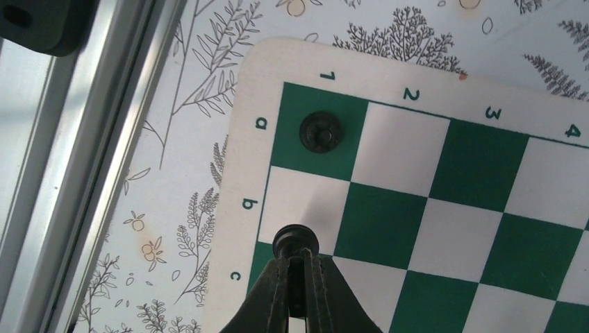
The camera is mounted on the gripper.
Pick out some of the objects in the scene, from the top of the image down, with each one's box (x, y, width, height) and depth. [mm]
green white chessboard: [204, 38, 385, 295], 138 mm
black plastic part: [299, 112, 44, 41], 127 mm
black plastic part: [272, 224, 48, 35], 116 mm

